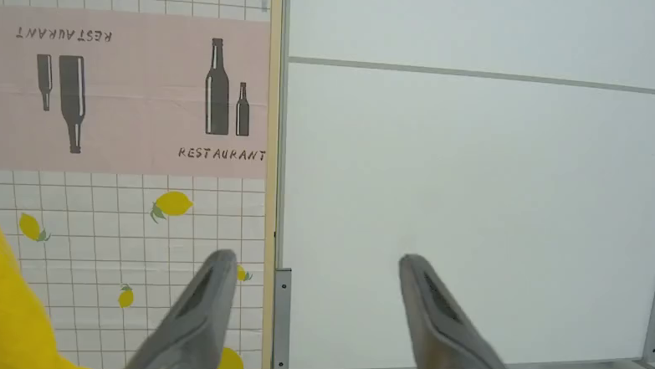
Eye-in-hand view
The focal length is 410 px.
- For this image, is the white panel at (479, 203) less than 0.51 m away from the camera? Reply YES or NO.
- NO.
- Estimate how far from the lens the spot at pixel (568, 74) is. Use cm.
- Looks like 110.5 cm.
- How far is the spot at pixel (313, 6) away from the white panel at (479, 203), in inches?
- Best guess: 25.1 in.
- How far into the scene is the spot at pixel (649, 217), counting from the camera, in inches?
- It's roughly 46.5 in from the lens.
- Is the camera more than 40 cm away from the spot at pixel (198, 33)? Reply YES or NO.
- YES.
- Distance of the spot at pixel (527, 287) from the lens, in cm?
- The spot at pixel (527, 287) sits about 113.6 cm away.
